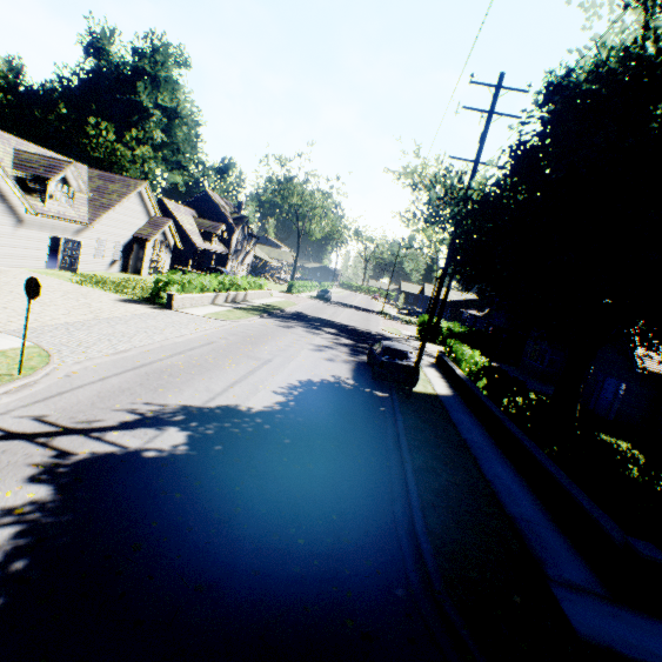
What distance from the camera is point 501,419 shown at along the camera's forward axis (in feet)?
42.6

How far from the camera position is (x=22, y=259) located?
21566 millimetres

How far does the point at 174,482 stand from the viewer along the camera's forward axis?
251 inches

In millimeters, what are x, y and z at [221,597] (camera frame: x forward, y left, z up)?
(4529, 1320, -3213)

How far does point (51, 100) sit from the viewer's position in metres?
53.8

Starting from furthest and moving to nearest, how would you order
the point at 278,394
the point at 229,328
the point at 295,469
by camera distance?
1. the point at 229,328
2. the point at 278,394
3. the point at 295,469

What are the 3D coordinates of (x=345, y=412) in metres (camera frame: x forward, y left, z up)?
(11.98, -0.44, -2.56)

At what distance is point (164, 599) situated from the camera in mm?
4305

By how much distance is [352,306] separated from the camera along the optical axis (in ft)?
194

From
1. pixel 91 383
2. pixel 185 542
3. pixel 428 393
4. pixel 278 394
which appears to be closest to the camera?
pixel 185 542

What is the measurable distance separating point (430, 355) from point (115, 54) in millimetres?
79621

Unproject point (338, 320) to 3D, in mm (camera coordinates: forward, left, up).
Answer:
(35719, -643, 1014)

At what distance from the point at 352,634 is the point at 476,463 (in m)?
6.90

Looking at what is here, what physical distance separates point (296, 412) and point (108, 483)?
5627 millimetres

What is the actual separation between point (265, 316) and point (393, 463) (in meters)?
19.2

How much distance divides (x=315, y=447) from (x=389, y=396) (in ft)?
21.4

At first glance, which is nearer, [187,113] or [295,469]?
[295,469]

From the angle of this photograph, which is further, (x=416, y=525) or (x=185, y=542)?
(x=416, y=525)

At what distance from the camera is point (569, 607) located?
595 centimetres

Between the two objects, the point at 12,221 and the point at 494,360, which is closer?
the point at 12,221

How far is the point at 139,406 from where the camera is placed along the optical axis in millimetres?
8711

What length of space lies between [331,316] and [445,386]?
19.6 m

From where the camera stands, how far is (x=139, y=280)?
93.3 ft
